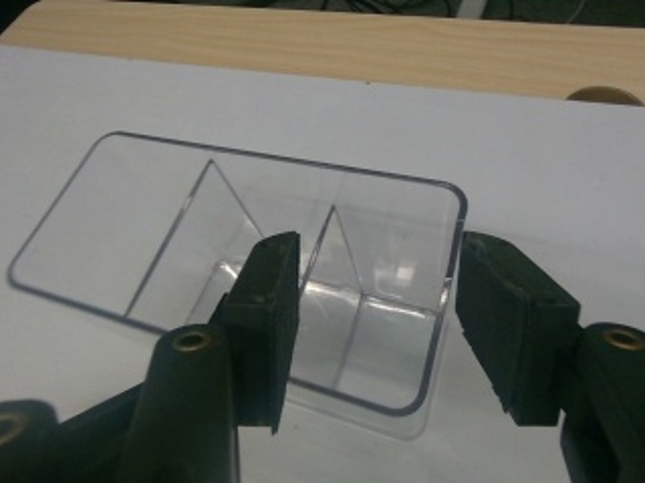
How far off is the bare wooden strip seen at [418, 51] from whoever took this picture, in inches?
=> I'd say 12.7 in.
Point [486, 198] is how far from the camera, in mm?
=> 228 mm, roughly.
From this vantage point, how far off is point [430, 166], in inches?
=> That's 9.6 in.
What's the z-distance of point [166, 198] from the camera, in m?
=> Its depth is about 0.275 m.
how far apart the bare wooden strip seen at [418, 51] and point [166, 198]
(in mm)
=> Estimated: 210 mm.
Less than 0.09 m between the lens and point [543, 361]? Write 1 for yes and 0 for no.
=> 1
